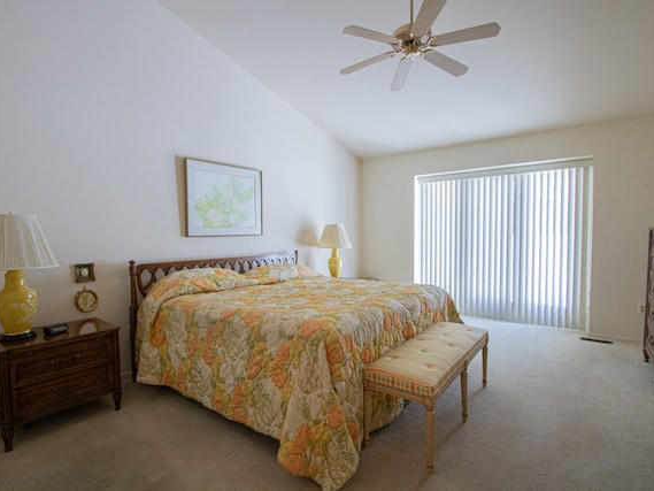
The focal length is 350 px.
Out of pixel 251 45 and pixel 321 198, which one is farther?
pixel 321 198

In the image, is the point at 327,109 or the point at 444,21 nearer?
the point at 444,21

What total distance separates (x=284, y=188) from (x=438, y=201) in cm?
243

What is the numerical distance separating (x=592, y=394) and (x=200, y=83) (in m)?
4.56

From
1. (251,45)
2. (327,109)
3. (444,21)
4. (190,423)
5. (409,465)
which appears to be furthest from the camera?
(327,109)

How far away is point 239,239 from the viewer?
164 inches

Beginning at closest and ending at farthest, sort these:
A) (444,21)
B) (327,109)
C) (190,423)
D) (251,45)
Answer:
(190,423) < (444,21) < (251,45) < (327,109)

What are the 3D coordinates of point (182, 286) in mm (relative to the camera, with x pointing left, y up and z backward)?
(1234, -353, -3010)

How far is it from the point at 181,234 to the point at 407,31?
271 centimetres

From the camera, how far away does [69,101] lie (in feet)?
9.18

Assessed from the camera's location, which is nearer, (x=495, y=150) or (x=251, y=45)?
(x=251, y=45)

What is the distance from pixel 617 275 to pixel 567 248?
1.93ft

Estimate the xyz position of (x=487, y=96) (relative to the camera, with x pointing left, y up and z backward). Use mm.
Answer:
(-1733, 1609, -3810)

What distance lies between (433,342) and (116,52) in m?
3.53

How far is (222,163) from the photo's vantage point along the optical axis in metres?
3.91

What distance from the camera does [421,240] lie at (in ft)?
18.8

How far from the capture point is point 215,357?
2415mm

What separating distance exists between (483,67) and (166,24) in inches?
121

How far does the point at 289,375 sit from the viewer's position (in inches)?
77.5

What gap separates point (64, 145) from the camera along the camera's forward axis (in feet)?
9.11

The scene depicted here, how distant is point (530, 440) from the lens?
7.18 feet

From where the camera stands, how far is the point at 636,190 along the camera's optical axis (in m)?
3.94

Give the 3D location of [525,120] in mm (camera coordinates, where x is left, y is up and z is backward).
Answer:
(-2366, 1491, -4211)
